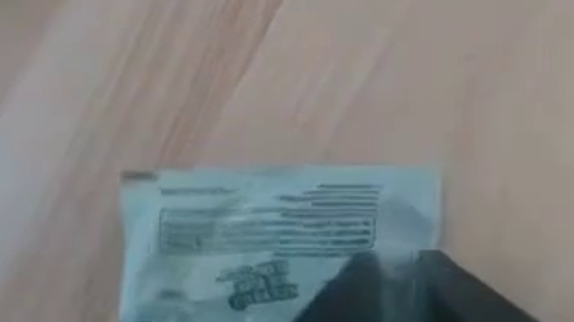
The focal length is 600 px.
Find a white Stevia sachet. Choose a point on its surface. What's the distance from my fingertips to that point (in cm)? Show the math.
Where the fingertips would meet: pixel (394, 298), depth ≈ 10.9 cm
White Stevia sachet: pixel (274, 256), depth ≈ 9.1 cm
Forward = object depth - fingertip depth = 9.1 - 10.9 = -1.8 cm
Right of the fingertips ≈ -2.0 cm
Down from the fingertips ≈ -0.9 cm
Total distance = sqrt(forward^2 + right^2 + down^2) = sqrt((-1.8)^2 + (-2.0)^2 + (-0.9)^2) = 2.8 cm
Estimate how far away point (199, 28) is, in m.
0.102
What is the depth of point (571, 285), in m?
0.088
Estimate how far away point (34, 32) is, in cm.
10.6
